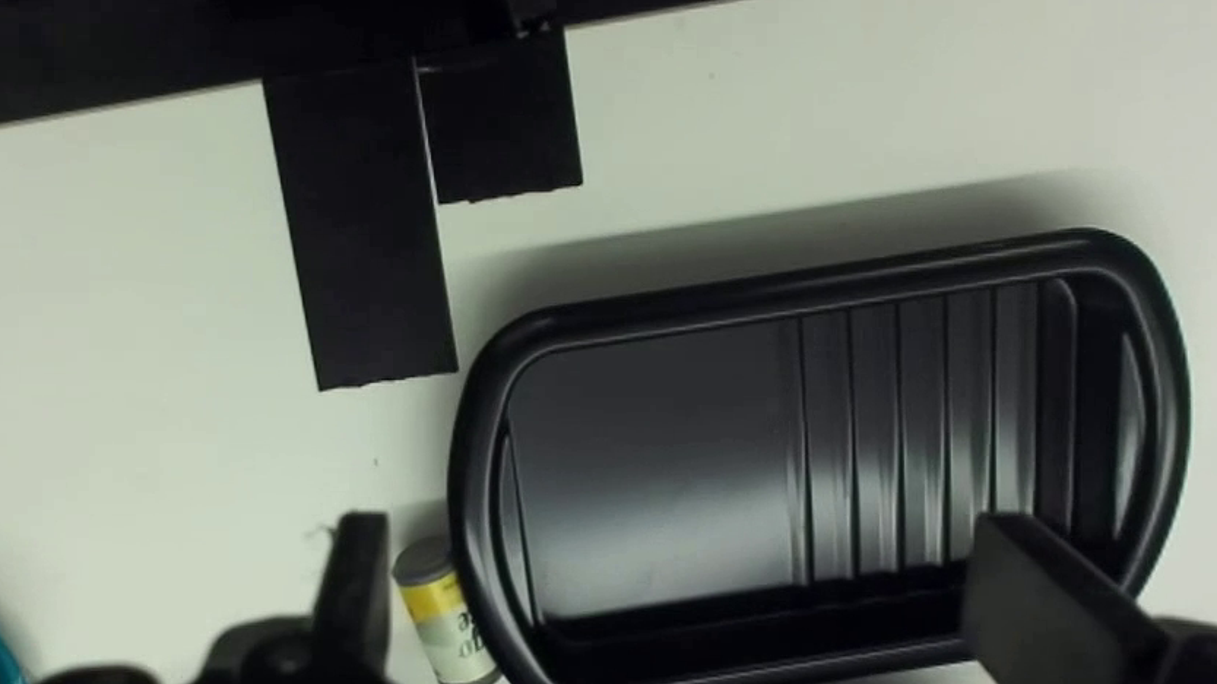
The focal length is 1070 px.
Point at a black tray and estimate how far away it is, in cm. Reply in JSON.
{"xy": [738, 447], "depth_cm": 39.0}
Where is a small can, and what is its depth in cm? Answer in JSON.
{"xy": [466, 670], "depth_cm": 38.3}
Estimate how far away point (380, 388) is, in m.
0.381
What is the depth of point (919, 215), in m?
0.374
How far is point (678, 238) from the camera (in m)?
0.372
